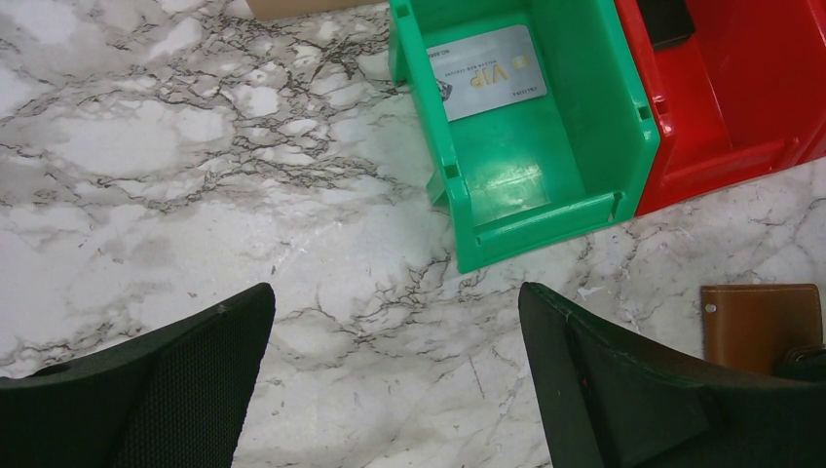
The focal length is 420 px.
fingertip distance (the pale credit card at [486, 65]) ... 22 centimetres
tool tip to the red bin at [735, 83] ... 30 centimetres
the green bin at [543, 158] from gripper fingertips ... 20 centimetres
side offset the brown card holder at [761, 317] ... right 25 centimetres
